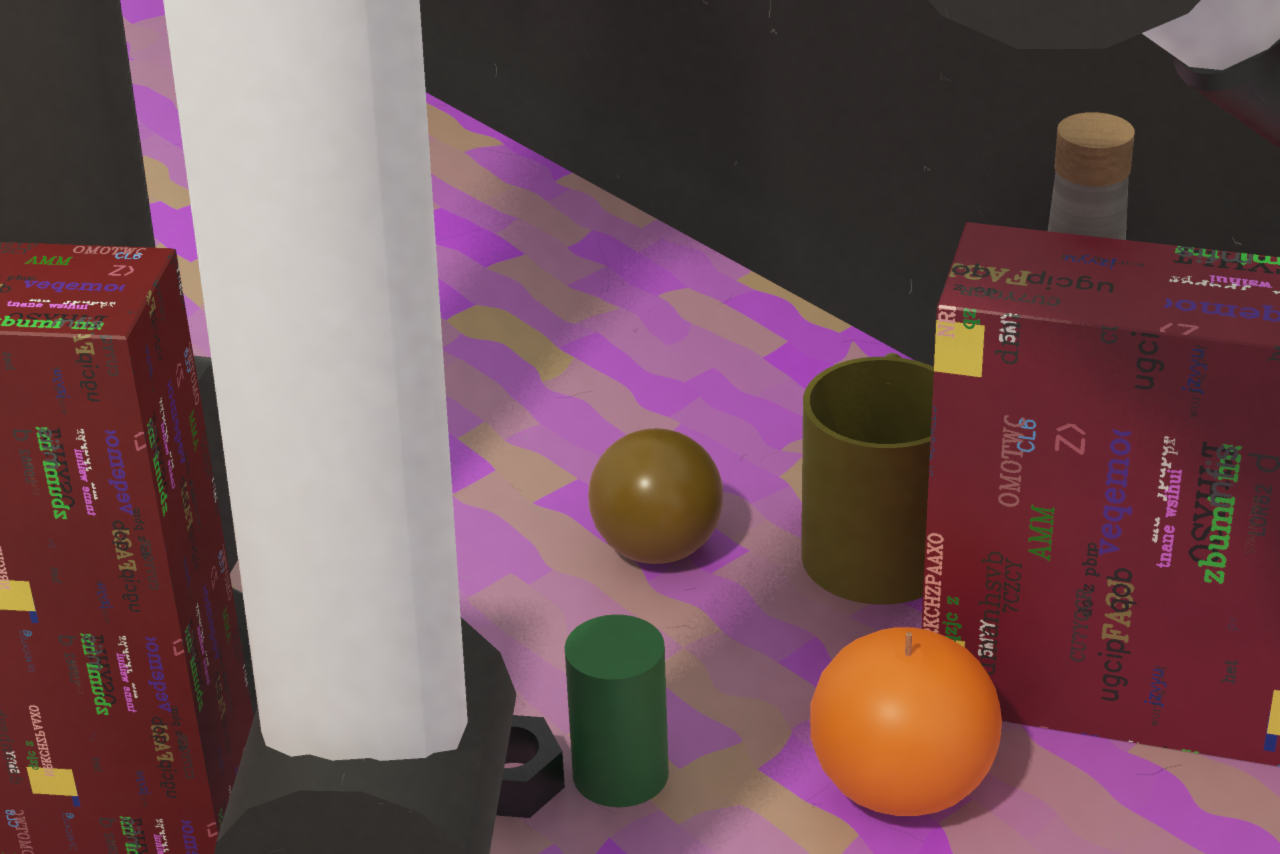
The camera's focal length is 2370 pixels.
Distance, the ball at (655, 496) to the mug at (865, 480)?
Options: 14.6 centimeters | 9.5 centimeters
9.5 centimeters
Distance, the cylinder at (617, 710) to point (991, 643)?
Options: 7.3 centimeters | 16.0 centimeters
16.0 centimeters
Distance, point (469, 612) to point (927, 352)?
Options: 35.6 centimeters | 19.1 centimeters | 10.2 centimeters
35.6 centimeters
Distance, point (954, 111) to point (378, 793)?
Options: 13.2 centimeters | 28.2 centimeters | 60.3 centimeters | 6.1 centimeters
60.3 centimeters
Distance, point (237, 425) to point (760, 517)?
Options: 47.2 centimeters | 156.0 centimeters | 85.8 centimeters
47.2 centimeters
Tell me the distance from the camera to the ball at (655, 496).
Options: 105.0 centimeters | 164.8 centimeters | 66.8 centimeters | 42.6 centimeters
105.0 centimeters
